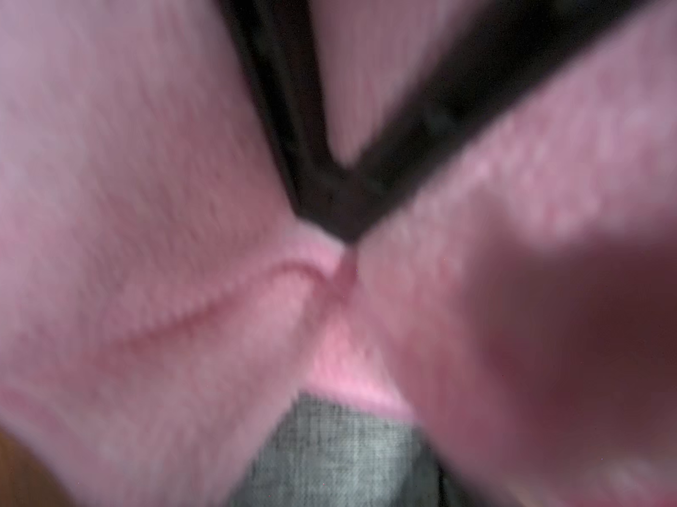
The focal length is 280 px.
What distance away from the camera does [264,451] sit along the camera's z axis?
11.2 centimetres

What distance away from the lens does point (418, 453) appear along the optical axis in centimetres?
11.5

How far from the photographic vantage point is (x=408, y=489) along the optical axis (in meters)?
0.062

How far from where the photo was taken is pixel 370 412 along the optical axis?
11.6cm
